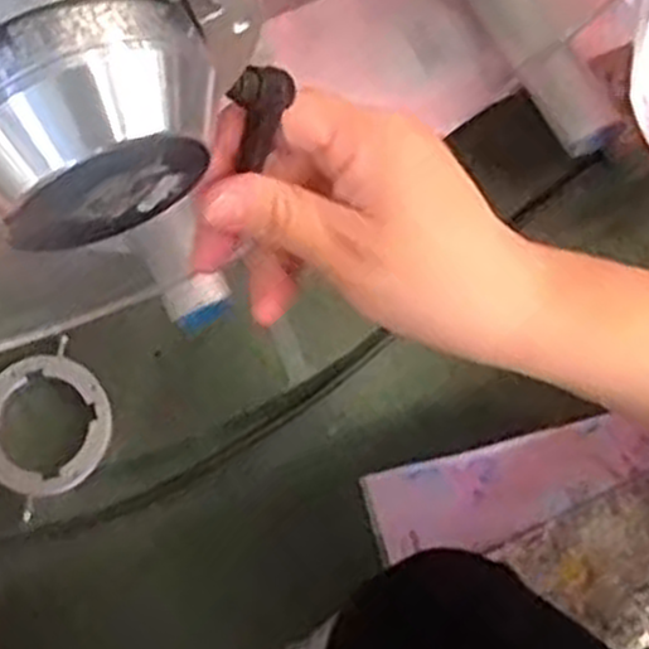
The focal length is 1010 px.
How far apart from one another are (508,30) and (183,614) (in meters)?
0.50

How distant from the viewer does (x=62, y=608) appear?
797mm

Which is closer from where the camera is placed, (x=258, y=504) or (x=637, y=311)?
(x=637, y=311)

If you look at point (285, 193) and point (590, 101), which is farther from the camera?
point (590, 101)

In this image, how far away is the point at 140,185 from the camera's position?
237 mm

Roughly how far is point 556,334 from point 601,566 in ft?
1.12

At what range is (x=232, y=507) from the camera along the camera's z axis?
0.82 m

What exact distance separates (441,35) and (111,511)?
0.43 metres

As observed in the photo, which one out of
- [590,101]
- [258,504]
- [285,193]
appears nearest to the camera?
[285,193]

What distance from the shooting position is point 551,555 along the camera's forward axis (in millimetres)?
640

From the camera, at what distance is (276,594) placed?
82.0 centimetres

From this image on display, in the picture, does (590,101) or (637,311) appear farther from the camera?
(590,101)

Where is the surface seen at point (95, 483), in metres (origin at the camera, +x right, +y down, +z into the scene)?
(-0.179, 0.121, 0.797)

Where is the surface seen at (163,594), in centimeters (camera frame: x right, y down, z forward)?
(-12.6, 20.4, 81.2)

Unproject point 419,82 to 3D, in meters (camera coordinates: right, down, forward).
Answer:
(0.064, -0.164, 0.676)

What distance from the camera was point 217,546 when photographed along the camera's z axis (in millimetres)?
819

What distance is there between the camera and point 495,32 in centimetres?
65.1

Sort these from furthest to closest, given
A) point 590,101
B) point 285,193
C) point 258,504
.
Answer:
point 258,504 → point 590,101 → point 285,193

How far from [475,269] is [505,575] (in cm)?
28.7

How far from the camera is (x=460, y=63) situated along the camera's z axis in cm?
67.0

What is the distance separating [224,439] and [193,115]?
0.61 metres

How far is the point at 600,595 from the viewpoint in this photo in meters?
0.64

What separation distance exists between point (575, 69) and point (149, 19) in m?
0.45
